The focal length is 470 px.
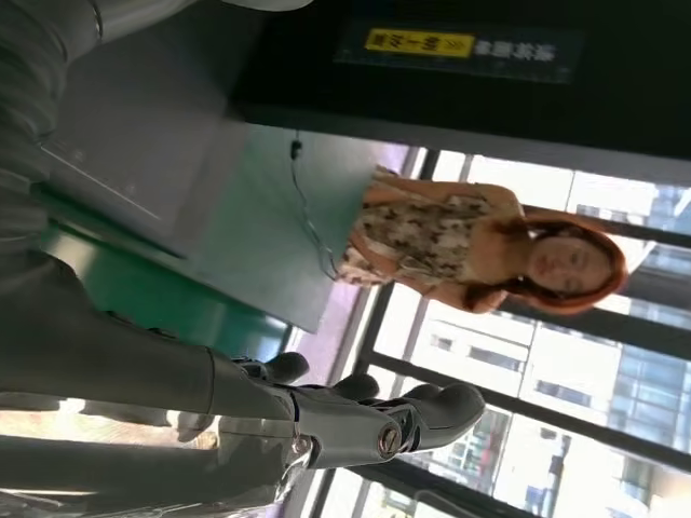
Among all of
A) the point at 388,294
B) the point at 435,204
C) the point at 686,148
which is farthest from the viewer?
the point at 388,294

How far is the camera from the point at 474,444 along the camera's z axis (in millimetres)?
2402

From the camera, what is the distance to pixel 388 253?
46.75 inches

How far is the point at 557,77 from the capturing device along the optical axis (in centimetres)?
34.5

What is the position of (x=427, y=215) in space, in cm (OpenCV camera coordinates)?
(20.8, -11.1, 117.9)

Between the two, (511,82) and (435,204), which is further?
(435,204)

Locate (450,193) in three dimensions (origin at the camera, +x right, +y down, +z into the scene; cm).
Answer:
(26.7, -16.5, 117.4)

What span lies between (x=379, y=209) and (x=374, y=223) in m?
0.040

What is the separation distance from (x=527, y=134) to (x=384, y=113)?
115 millimetres

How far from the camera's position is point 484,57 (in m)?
0.371

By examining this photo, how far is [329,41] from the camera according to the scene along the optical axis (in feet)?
1.403

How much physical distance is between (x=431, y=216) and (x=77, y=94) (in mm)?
947

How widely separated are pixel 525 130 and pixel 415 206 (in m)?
0.849

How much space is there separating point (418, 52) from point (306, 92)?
0.341ft

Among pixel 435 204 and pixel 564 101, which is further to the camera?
pixel 435 204

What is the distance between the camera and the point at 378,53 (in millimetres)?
406

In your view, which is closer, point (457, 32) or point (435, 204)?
point (457, 32)

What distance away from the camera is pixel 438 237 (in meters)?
1.164

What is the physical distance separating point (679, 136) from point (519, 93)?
112 mm

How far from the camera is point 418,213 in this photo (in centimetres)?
118.5

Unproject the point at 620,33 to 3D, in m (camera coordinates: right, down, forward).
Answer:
(0.205, -0.168, 0.339)

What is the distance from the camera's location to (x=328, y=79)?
0.415m

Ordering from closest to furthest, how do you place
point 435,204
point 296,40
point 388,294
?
point 296,40, point 435,204, point 388,294
